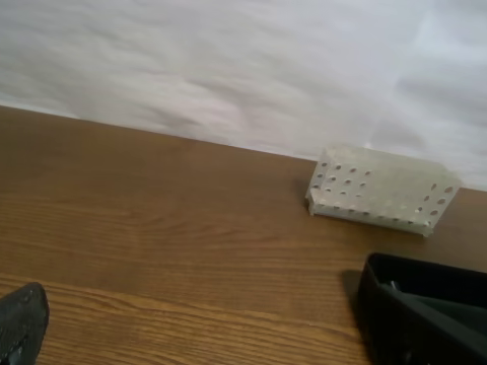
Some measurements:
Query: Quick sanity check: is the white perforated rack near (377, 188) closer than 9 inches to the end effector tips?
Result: no
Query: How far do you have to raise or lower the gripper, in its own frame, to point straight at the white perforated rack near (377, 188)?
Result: down 5.4 inches
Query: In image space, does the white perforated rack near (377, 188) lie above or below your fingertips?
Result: above
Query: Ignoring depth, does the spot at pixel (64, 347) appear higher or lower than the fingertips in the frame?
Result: lower
